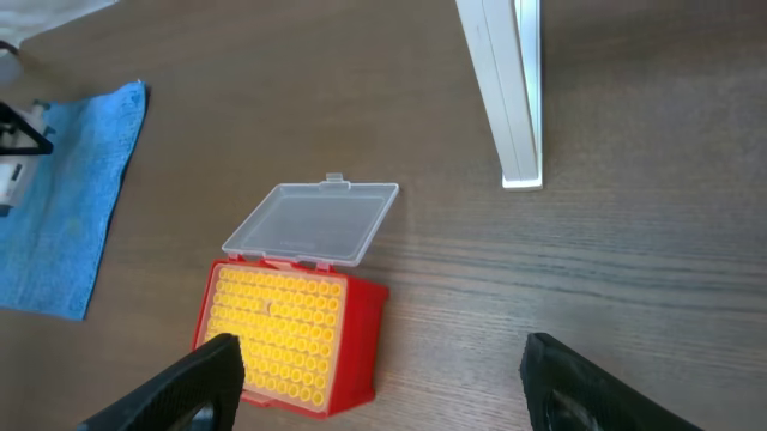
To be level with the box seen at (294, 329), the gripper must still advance 12 cm.
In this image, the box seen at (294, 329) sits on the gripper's left.
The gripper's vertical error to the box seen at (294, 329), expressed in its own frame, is 11 cm down.
